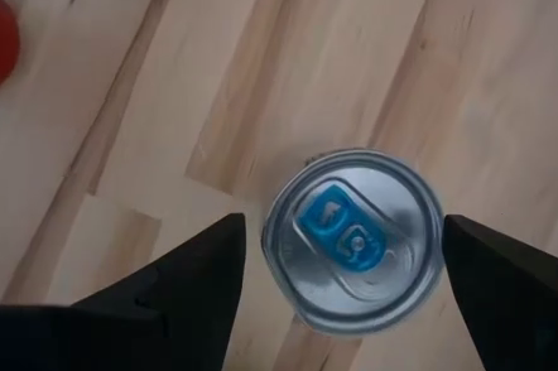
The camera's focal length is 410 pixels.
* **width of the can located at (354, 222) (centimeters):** 5.5
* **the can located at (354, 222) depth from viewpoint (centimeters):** 12.2
